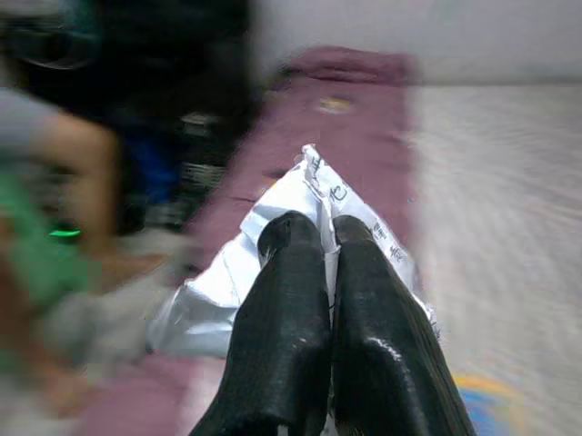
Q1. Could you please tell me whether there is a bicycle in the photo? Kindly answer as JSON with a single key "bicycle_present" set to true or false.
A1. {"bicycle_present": false}

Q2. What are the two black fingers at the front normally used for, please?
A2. Gripping and picking up objects

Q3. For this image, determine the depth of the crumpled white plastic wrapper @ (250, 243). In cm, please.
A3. 11.2

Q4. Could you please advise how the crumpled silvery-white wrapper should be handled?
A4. Pinch it firmly and avoid tearing it

